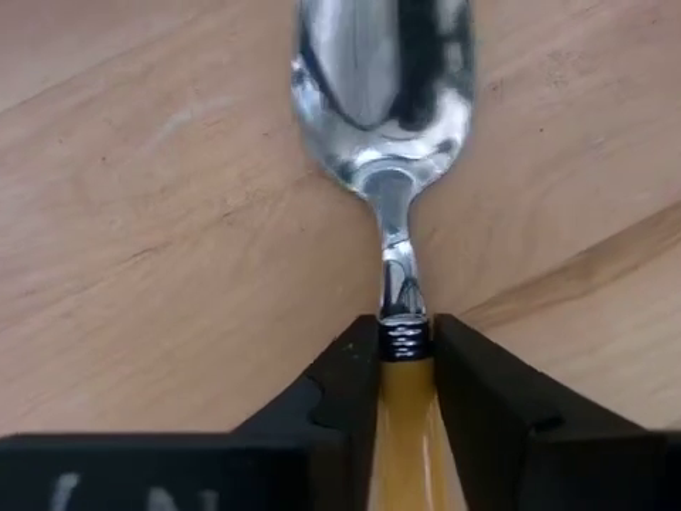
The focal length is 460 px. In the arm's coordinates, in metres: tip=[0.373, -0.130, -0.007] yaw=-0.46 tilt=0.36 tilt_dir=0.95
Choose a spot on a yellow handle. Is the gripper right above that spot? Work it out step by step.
Yellow handle: pixel (413, 487)
Going straight down, the gripper lands at: (405, 340)
Error right in the picture ≈ 0.001 m
Error up in the picture ≈ -0.034 m
Picture right, in the arm's axes = (cos(yaw), sin(yaw)) = (cos(-0.46), sin(-0.46)) = (0.896, -0.444)
Picture up, in the arm's axes = (-sin(yaw), cos(yaw)) = (0.444, 0.896)
Move = error right * picture right + error up * picture up = 0.001 * (0.896, -0.444) + (-0.034) * (0.444, 0.896) = (-0.014, -0.031) m
Goal = tip + move = (0.373, -0.130) + (-0.014, -0.031) = (0.359, -0.161) m
Distance to move = sqrt((-0.014)^2 + (-0.031)^2) = 0.034 m
Lined up (within 0.02 m)? 0.034 >= 0.02, so no
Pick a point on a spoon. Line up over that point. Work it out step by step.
Spoon: pixel (382, 84)
Going straight down, the gripper lands at: (405, 340)
Error right in the picture ≈ -0.006 m
Error up in the picture ≈ 0.057 m
Picture right, in the arm's axes = (cos(yaw), sin(yaw)) = (cos(-0.46), sin(-0.46)) = (0.896, -0.444)
Picture up, in the arm's axes = (-sin(yaw), cos(yaw)) = (0.444, 0.896)
Move = error right * picture right + error up * picture up = -0.006 * (0.896, -0.444) + 0.057 * (0.444, 0.896) = (0.020, 0.054) m
Goal = tip + move = (0.373, -0.130) + (0.020, 0.054) = (0.393, -0.076) m
Distance to move = sqrt(0.020^2 + 0.054^2) = 0.058 m
Lined up to begin with (within 0.02 m)? 0.058 >= 0.02, so no
